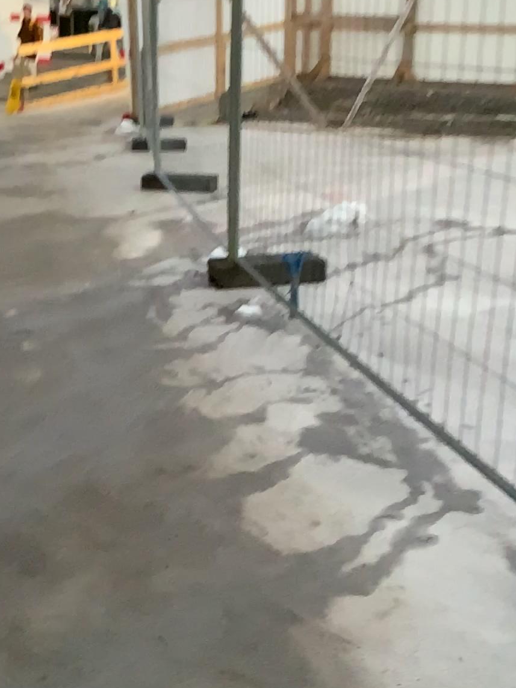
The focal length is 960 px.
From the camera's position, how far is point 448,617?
98.4 inches

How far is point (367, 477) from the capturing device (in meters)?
3.27

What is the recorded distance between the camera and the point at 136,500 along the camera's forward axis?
3.08 meters

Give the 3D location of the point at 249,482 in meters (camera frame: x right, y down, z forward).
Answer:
(-0.03, 0.46, 3.22)

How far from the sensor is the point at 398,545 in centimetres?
285

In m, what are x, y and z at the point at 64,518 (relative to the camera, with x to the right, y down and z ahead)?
(-0.59, 0.54, 2.95)

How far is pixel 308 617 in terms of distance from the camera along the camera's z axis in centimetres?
250

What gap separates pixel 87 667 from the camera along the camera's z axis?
2286 millimetres

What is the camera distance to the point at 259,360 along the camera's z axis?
4277 mm

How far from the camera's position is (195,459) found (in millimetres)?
3366

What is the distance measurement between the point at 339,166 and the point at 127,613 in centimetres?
215

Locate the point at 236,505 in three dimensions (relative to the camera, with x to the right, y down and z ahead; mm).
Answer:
(-70, 513, 3076)

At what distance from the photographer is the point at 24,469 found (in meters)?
3.26
